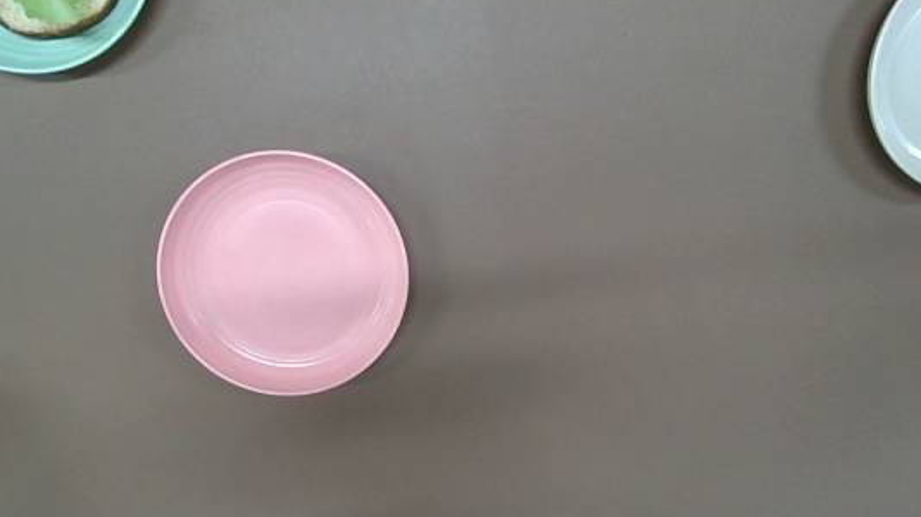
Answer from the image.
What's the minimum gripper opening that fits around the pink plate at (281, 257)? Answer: 7.7 inches
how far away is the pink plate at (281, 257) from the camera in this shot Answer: 21.3 inches
